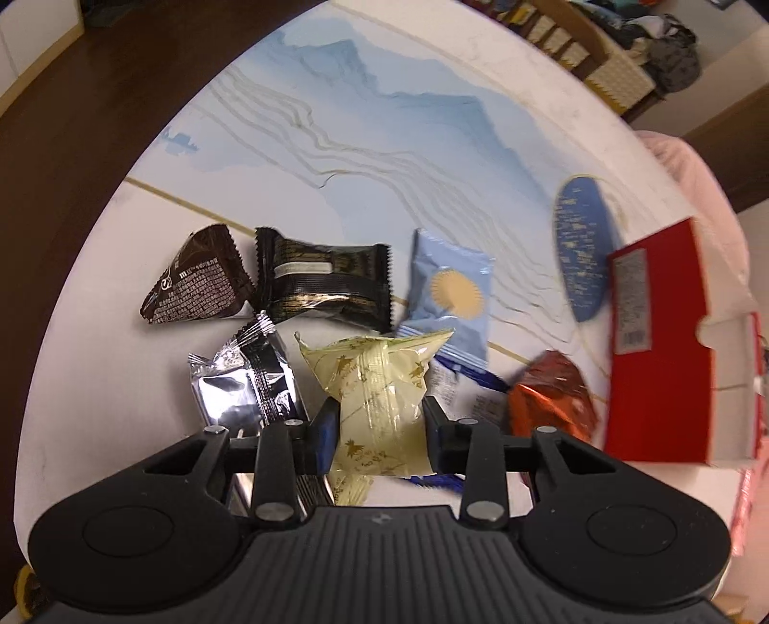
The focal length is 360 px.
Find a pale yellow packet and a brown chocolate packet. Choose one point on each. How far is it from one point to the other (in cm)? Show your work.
Pale yellow packet: at (375, 376), depth ≈ 13.5 cm
Brown chocolate packet: at (206, 282), depth ≈ 15.6 cm
Difference across the image ≈ 8.9 cm
Depth difference = 15.6 - 13.5 = 2.1 cm
Straight-line distance = √(difference across the image² + depth difference²) = √(8.9² + 2.1²) = 9.1 cm
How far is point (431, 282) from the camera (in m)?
0.22
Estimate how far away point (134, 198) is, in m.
0.18
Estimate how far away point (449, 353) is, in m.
0.21
